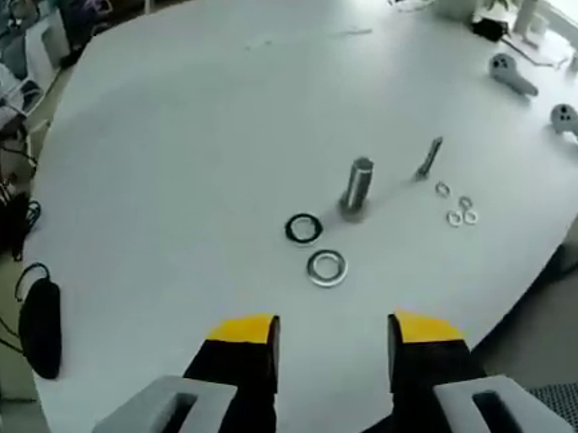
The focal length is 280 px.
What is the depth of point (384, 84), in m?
0.452
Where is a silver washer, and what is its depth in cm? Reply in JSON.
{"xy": [320, 255], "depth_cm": 26.3}
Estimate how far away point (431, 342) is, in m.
0.081
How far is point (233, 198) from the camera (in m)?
0.294
